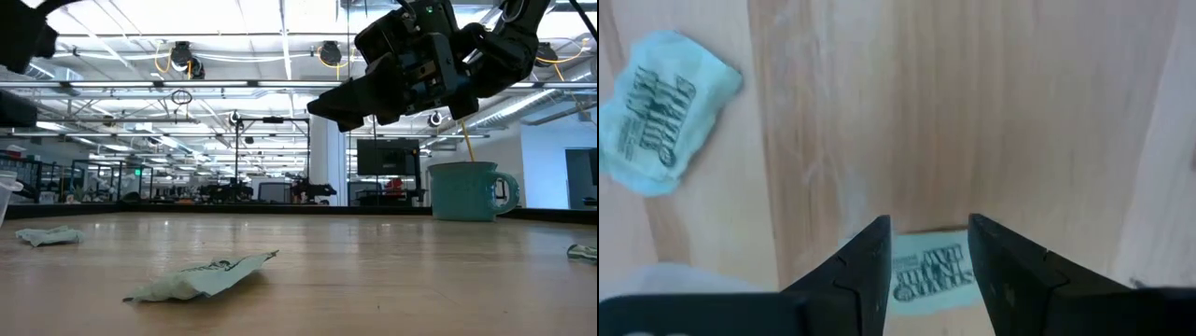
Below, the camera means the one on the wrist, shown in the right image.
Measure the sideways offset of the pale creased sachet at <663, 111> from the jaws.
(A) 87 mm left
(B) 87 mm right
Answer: (A) 87 mm left
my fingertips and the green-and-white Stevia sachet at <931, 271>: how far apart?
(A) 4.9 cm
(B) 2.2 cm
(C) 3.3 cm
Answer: (B) 2.2 cm
